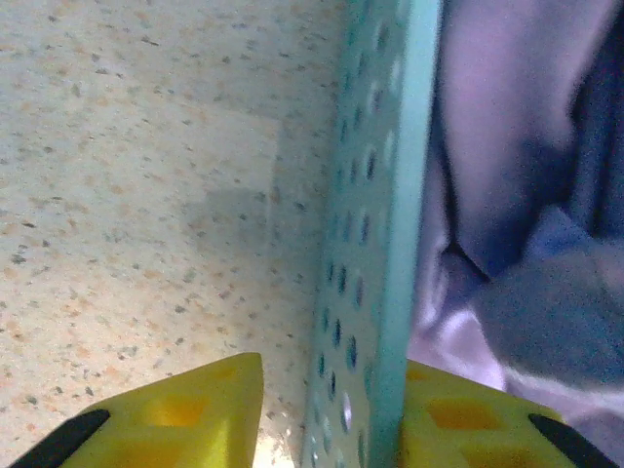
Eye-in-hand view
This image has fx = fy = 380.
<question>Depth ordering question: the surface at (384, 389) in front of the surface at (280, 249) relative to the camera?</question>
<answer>Yes</answer>
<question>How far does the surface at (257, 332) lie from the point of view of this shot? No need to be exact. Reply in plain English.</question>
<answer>From the lens, the surface at (257, 332) is about 139 mm away.</answer>
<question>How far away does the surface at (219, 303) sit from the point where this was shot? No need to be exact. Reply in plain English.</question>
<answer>The surface at (219, 303) appears at a camera distance of 136 mm.</answer>
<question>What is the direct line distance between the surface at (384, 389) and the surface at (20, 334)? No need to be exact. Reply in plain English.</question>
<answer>The distance of the surface at (384, 389) from the surface at (20, 334) is about 122 mm.</answer>
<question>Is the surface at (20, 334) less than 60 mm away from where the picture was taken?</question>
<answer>No</answer>
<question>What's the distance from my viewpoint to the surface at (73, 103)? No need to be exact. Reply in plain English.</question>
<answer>Seen from the camera, the surface at (73, 103) lies at a depth of 123 mm.</answer>
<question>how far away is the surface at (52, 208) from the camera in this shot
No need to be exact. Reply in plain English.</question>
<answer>The surface at (52, 208) appears at a camera distance of 123 mm.</answer>
